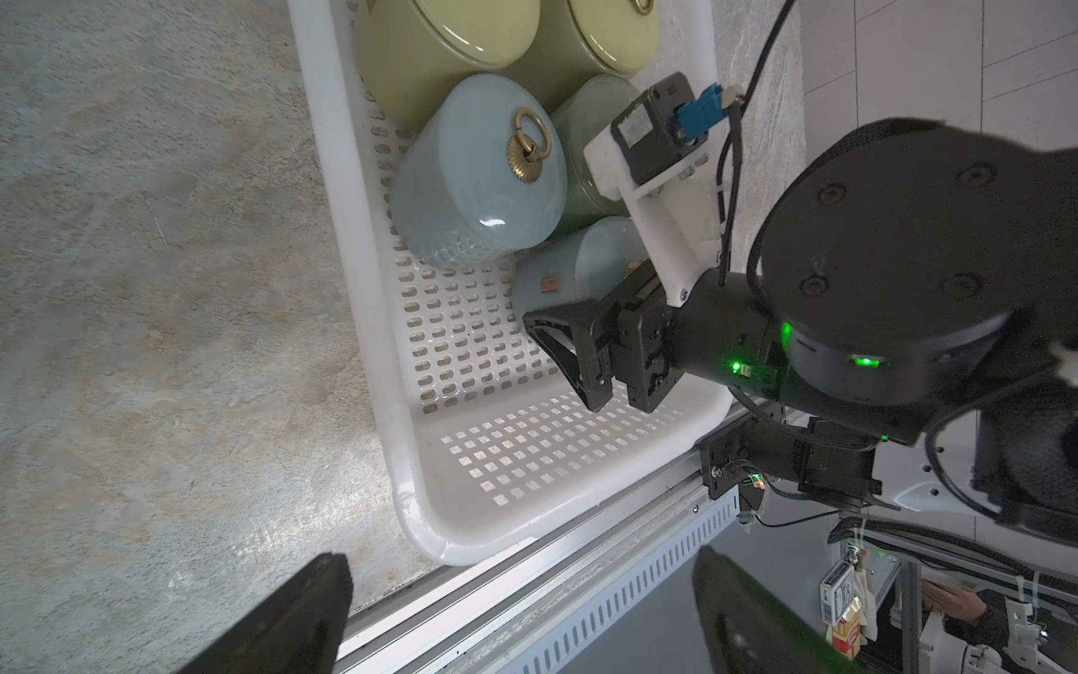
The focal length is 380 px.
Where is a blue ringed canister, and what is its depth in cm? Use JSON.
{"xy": [478, 169], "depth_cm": 17.7}
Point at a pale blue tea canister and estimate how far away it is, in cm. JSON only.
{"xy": [574, 271], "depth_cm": 23.6}
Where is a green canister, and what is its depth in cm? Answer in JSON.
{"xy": [576, 145], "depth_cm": 22.2}
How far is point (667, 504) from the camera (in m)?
0.418
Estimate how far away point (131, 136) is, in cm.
18.0
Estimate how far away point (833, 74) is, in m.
0.614
